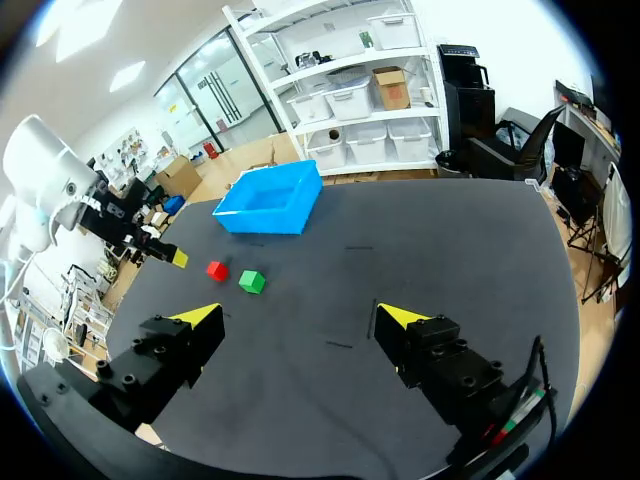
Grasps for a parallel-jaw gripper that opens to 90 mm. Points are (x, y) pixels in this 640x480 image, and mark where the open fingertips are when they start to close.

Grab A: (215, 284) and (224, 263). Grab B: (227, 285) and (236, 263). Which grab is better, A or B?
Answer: A

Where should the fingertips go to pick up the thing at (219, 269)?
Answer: [[211, 283], [227, 262]]

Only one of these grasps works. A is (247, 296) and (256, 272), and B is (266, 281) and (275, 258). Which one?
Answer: A

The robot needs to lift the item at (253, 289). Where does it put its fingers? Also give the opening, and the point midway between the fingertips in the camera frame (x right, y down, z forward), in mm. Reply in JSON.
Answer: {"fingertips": [[250, 301], [258, 268]], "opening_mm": 67, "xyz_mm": [-96, 91, 363]}

